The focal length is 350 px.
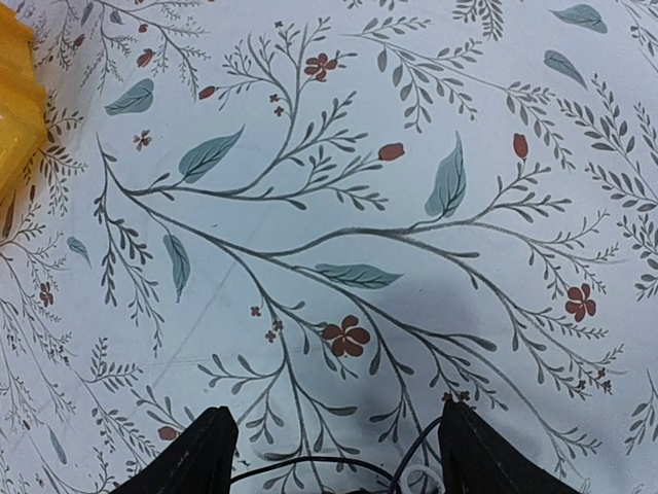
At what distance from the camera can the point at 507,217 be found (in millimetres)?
115

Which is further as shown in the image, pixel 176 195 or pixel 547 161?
pixel 176 195

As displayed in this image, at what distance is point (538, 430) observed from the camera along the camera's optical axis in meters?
0.11

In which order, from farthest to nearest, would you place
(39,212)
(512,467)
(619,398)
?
(39,212) → (619,398) → (512,467)

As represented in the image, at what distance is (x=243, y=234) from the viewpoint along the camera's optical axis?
5.12 inches

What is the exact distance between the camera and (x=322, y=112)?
129mm

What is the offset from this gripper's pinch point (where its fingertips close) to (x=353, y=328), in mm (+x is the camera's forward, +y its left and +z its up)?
(28, -7, 23)

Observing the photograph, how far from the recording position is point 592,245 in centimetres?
10.8

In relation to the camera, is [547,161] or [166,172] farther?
[166,172]

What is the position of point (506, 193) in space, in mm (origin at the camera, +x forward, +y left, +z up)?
(116, -64, 18)

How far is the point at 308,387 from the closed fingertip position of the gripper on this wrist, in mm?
30

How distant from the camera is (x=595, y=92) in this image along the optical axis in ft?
0.36

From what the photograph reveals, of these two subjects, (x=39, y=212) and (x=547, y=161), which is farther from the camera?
(x=39, y=212)

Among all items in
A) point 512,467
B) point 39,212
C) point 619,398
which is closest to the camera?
point 512,467

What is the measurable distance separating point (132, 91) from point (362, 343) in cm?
16.1

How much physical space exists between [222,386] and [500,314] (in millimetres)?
109

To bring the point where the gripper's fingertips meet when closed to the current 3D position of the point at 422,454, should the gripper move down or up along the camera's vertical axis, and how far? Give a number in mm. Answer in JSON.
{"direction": "down", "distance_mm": 27}

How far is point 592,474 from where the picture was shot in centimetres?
9.9

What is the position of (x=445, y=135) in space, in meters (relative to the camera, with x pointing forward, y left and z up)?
(0.121, -0.042, 0.040)

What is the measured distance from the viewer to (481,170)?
0.12 metres

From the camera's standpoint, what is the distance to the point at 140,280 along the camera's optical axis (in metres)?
0.14

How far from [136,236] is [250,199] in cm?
5.7

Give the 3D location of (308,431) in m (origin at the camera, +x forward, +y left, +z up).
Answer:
(0.120, 0.008, -0.071)

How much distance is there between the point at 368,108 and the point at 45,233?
18.0 cm

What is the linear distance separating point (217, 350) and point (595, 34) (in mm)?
221

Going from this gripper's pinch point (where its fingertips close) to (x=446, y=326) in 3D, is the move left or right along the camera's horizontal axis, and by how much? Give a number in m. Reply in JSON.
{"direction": "right", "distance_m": 0.039}

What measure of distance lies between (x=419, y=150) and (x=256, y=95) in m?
0.07
